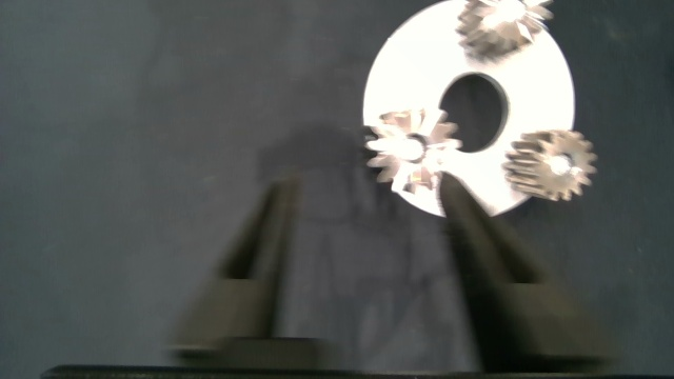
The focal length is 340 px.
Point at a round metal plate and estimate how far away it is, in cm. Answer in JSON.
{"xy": [422, 62], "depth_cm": 21.0}
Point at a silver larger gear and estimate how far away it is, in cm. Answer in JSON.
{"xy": [549, 167], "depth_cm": 20.1}
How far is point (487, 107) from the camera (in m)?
0.226
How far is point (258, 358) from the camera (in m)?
0.061
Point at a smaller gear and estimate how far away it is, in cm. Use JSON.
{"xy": [413, 132], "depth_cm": 19.4}
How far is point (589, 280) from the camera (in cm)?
25.0
